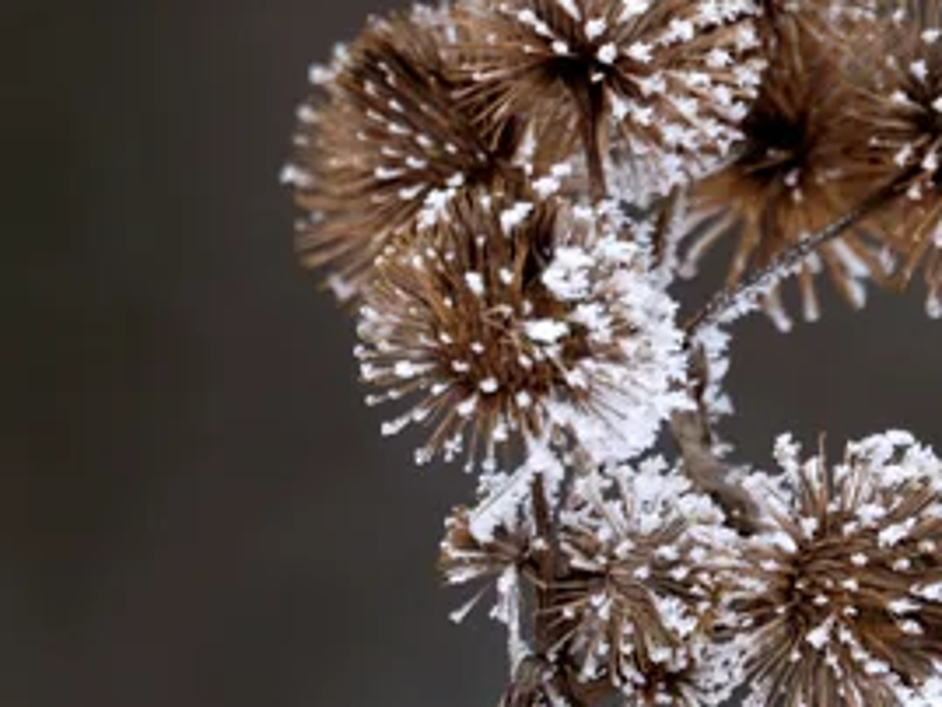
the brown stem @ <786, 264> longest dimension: 1.8 cm
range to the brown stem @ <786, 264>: 20.0 cm
